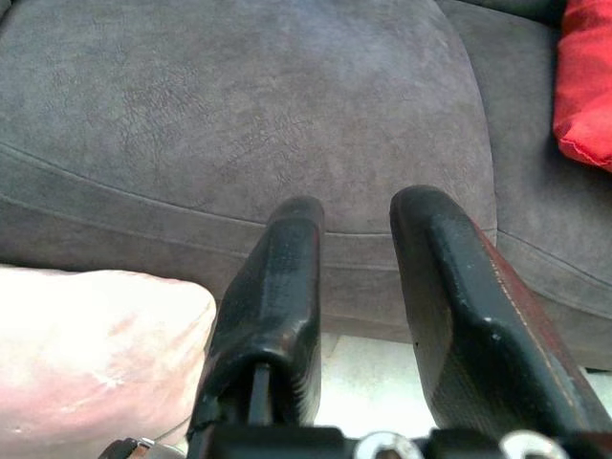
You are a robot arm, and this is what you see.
What depth would a depth sensor at the camera report for the surface at 601,84, in inches? Answer in JSON. Answer: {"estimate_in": 15.8}
How far would I have to move to get from the surface at 555,187 to the surface at 235,23 in a straight line, in inches? Answer in JSON. Answer: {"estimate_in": 14.6}
Depth to the surface at 555,187, please. Measure in inches. Answer in JSON. Answer: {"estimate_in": 16.3}
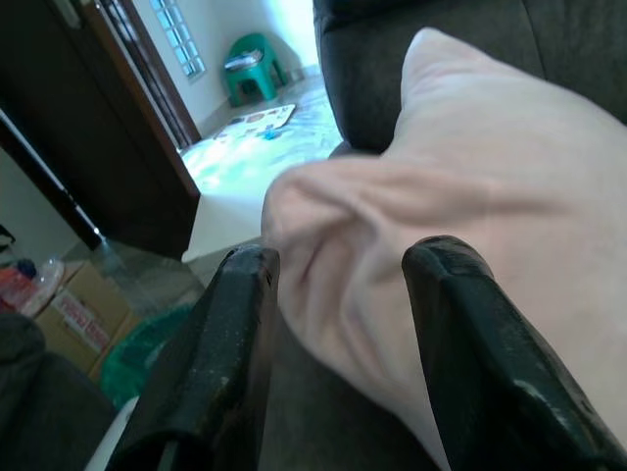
What depth would a depth sensor at the camera report for the surface at 465,288, in inches? Answer in JSON. Answer: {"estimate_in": 2.8}
How far would I have to move to get from the surface at 220,279 to the surface at 550,45 in a straight line, in inches? Answer in JSON. Answer: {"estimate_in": 22.5}
Depth to the surface at 549,204, please. Measure in inches. Answer in JSON. Answer: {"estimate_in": 7.2}
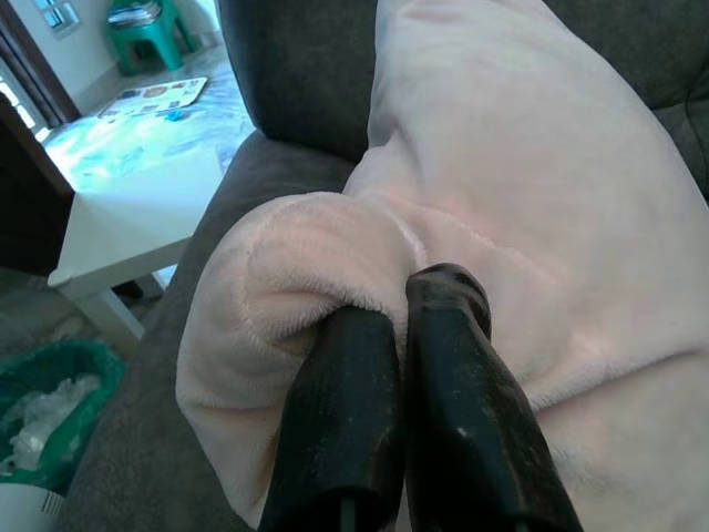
What depth would a depth sensor at the camera report for the surface at 198,421, in inches? Answer in JSON. Answer: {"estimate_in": 3.9}
How far would I have to move to get from the surface at 680,459 to the surface at 686,262 in a straight line, in inches? Answer in JSON. Answer: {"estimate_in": 2.4}
Depth to the surface at 152,477, please. Measure in inches. Answer in JSON. Answer: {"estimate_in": 10.2}
